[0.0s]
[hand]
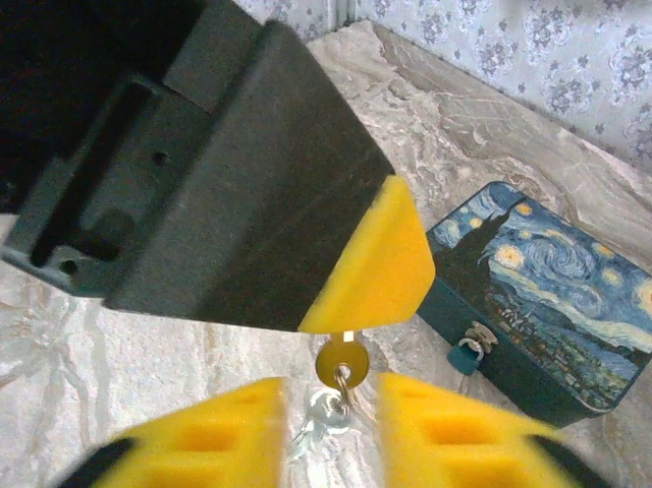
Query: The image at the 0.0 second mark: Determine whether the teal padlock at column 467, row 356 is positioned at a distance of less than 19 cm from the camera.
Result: No
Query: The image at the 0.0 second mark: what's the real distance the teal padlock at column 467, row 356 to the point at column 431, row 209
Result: 18.0 cm
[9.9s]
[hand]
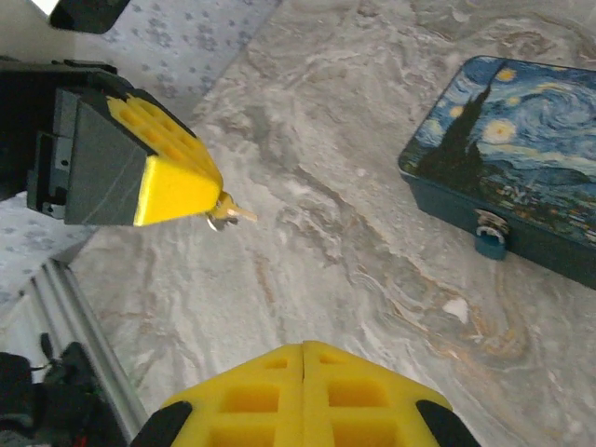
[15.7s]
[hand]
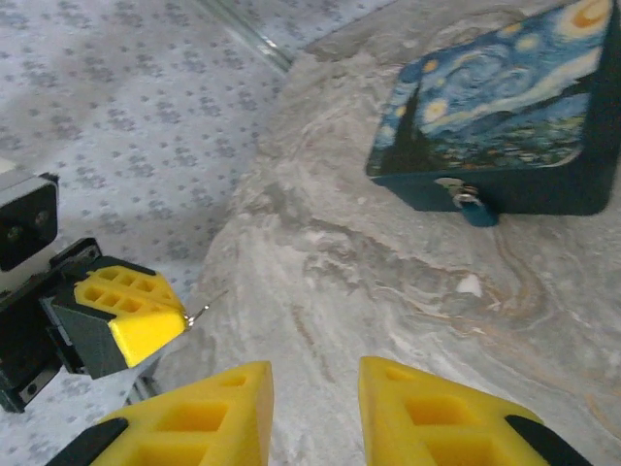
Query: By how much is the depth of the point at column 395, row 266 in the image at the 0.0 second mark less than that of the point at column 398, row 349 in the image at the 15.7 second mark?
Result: 25.2 cm
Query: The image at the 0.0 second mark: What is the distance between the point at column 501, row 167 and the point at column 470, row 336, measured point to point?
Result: 25.7 cm
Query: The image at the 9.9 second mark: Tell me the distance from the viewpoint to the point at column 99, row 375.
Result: 46.8 cm
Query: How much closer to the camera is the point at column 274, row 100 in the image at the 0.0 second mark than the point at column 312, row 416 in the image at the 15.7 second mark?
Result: 31.0 cm
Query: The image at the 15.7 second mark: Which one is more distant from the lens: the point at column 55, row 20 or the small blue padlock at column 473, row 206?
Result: The point at column 55, row 20
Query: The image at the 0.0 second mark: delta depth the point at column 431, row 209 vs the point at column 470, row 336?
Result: 13.1 cm
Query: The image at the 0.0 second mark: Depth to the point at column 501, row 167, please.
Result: 48.4 cm
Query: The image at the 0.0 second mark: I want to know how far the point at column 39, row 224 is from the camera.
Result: 6.7 cm
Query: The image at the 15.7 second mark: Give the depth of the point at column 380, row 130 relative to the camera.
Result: 35.6 cm
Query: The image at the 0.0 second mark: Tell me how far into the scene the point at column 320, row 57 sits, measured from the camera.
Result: 63.7 cm
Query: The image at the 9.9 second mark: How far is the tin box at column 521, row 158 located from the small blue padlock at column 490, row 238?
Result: 6.7 cm
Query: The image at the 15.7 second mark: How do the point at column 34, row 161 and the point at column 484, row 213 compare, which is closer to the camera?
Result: The point at column 484, row 213
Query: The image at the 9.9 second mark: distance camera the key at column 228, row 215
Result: 19.0 cm
